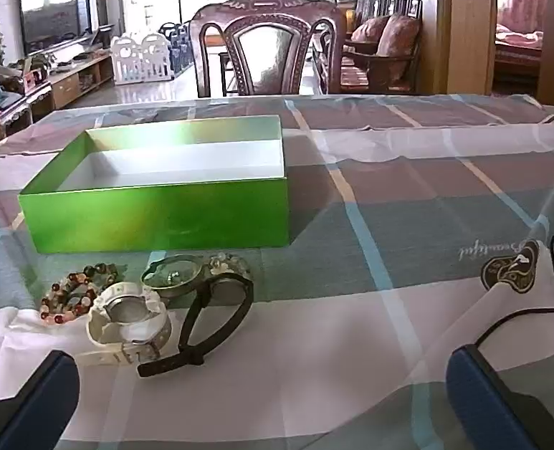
<question>Compute the depth of the point at 208,339 in camera coordinates.</question>
<answer>314 mm from the camera.</answer>
<question>dist the point at 71,34 to the point at 43,262?</question>
<answer>The distance is about 5281 mm.</answer>
<question>Range to the point at 493,36?</question>
<answer>About 2079 mm.</answer>
